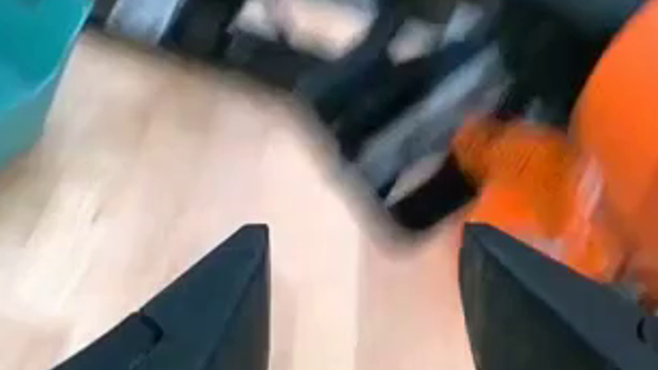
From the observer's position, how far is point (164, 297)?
8.0 cm

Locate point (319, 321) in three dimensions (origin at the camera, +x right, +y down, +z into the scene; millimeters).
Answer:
(-8, 96, 507)

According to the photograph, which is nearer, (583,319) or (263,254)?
(583,319)

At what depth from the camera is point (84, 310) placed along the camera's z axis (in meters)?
0.444

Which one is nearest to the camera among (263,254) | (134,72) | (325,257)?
(263,254)

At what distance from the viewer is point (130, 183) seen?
523mm

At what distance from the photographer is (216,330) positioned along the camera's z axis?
7.2cm

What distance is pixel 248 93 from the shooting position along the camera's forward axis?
0.643 meters

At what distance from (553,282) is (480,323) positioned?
1.7 cm

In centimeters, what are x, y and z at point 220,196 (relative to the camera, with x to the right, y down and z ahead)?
(-8.7, 0.9, 54.9)

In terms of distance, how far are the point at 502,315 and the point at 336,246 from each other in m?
0.469

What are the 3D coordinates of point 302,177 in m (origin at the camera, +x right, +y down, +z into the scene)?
(-0.024, -0.007, 0.597)

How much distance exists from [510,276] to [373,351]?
1.421 feet

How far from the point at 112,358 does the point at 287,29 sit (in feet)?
2.132

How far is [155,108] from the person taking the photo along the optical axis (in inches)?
23.06

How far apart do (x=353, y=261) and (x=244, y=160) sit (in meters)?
0.125

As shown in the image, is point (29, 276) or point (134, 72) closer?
point (29, 276)

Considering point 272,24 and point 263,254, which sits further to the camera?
point 272,24

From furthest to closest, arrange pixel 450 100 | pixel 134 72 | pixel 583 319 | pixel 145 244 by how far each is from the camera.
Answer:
pixel 134 72, pixel 145 244, pixel 450 100, pixel 583 319

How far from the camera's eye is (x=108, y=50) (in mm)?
613

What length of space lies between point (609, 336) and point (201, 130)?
0.540 m

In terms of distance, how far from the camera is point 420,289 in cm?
56.3

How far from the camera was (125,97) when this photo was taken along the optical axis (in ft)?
1.911
